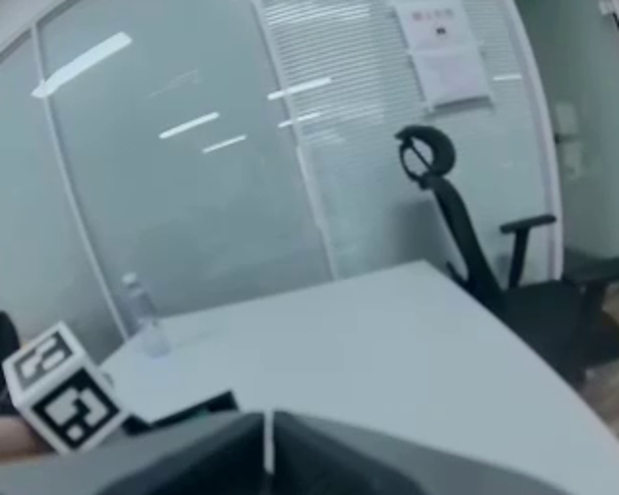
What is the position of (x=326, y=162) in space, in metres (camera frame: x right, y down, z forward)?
(0.072, -0.335, 1.135)

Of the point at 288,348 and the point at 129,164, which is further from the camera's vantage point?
the point at 129,164

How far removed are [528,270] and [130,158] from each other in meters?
1.878

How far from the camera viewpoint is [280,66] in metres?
1.056

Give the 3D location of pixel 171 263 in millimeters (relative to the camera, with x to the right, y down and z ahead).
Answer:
(-608, 63, 1196)

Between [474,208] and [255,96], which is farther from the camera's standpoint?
[474,208]

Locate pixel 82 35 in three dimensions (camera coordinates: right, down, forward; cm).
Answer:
(-102.1, -103.8, 97.3)

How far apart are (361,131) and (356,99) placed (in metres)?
0.124

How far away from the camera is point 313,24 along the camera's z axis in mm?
1027

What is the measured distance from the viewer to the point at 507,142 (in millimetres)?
1133

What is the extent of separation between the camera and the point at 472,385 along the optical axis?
360 millimetres

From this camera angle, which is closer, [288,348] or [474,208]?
[288,348]

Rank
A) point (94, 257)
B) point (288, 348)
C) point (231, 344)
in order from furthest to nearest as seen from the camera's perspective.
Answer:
point (94, 257) → point (231, 344) → point (288, 348)

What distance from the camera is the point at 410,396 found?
373 mm

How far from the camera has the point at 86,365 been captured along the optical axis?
0.539 ft

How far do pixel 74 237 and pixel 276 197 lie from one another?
1.021m

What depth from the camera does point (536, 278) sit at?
1254 millimetres

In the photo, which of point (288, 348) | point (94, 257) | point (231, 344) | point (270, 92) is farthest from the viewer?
point (94, 257)

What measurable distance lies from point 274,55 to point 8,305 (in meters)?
2.052

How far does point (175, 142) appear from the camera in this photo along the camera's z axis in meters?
1.099

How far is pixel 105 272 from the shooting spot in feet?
3.928

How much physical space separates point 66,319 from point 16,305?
441mm

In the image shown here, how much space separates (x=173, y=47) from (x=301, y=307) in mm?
1164
